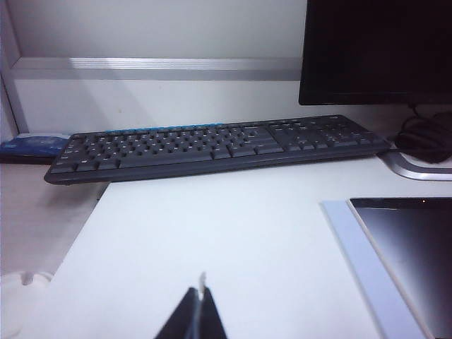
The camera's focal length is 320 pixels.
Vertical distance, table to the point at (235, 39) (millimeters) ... 136
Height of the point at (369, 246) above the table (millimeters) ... 0
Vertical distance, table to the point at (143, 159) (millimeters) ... 21
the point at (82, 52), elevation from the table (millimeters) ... 115
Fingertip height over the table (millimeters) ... 116
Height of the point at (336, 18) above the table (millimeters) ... 177
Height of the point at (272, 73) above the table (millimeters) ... 85
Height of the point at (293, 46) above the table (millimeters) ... 125
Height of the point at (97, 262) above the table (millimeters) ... 0
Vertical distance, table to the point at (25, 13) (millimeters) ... 177
